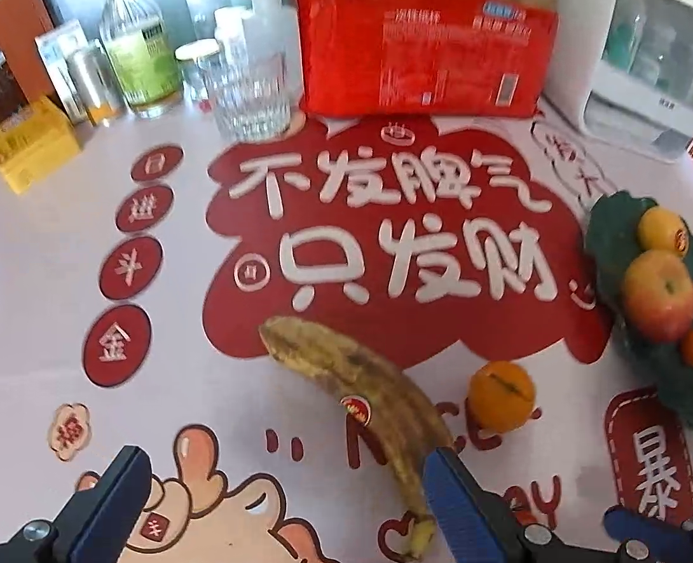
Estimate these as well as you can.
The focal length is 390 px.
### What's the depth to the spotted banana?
18.4 centimeters

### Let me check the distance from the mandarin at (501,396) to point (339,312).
11.2 centimeters

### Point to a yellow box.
(33,143)

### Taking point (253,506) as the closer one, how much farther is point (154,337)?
5.6 centimeters

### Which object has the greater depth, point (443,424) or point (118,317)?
Point (118,317)

